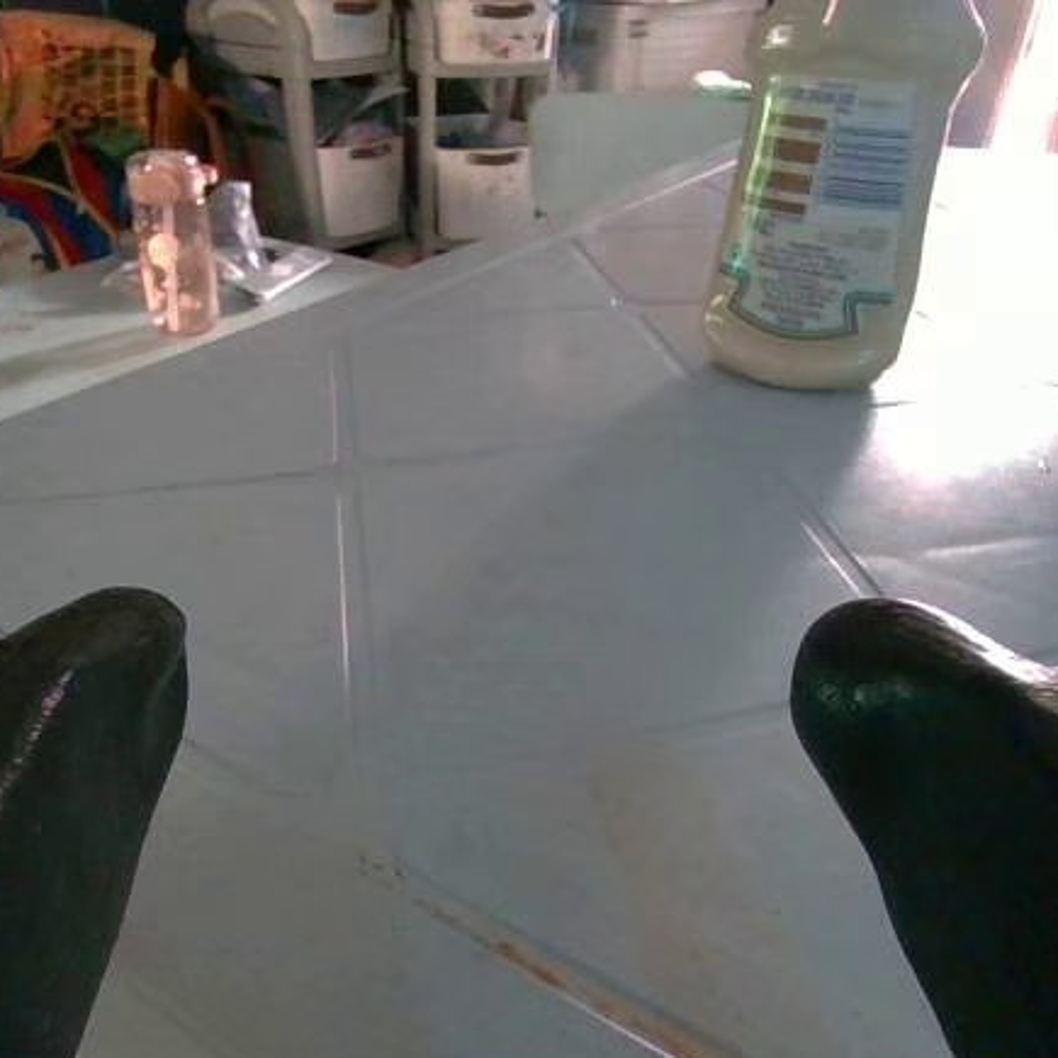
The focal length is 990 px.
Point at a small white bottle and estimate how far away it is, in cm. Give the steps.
Position in the image: (859, 79)
Endpoints: (738, 170), (927, 202)
Size in the image = √((927 − 738)² + (202 − 170)²) = 192 px
Actual size ≈ 5.2 cm
Depth = focal length × actual size / size in the image = 990 × 5.2 / 192 = 26.8 cm
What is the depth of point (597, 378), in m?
0.31
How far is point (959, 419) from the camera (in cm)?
28.5
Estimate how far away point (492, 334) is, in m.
0.34
